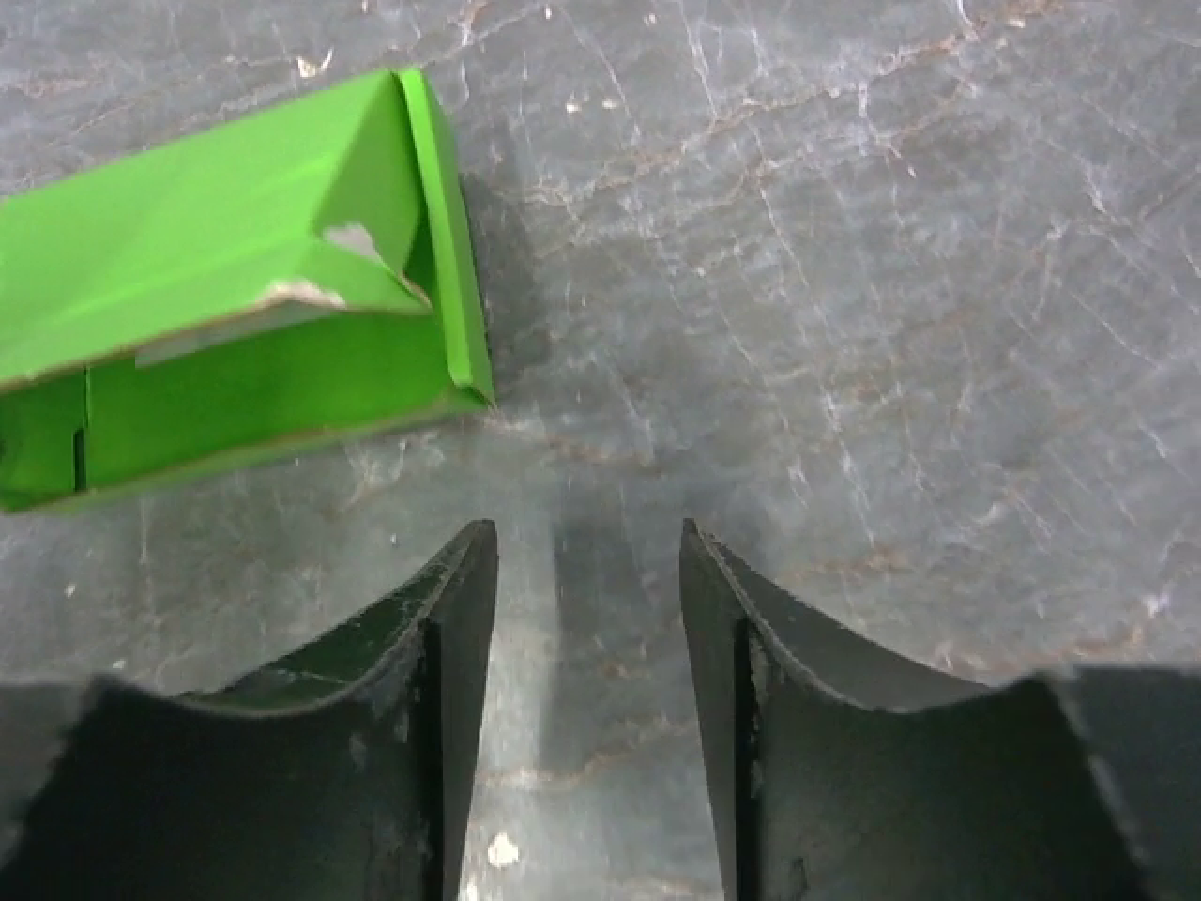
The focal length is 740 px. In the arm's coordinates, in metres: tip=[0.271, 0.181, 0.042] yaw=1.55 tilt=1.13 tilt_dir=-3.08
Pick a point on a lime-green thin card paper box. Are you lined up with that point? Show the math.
Lime-green thin card paper box: at (248, 291)
Where the gripper would land if lowered vertically: (608, 556)
Gap right in the picture: about -0.050 m
Gap up in the picture: about 0.038 m
Picture right, in the arm's axes = (cos(yaw), sin(yaw)) = (cos(1.55), sin(1.55)) = (0.021, 1.000)
Picture up, in the arm's axes = (-sin(yaw), cos(yaw)) = (-1.000, 0.021)
Move = gap right * picture right + gap up * picture up = -0.050 * (0.021, 1.000) + 0.038 * (-1.000, 0.021) = (-0.039, -0.049) m
Target = tip + move = (0.271, 0.181) + (-0.039, -0.049) = (0.232, 0.132) m
Distance to move = sqrt((-0.039)^2 + (-0.049)^2) = 0.063 m
Lined up (within 0.02 m)? 0.063 >= 0.02, so no
